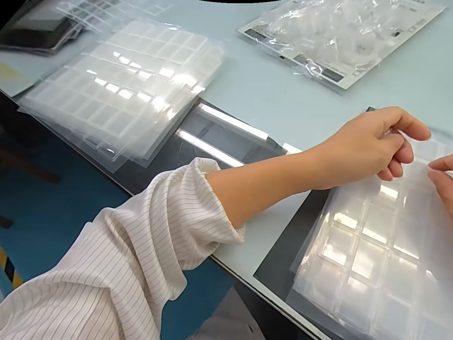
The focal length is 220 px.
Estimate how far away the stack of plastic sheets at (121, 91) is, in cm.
38.9
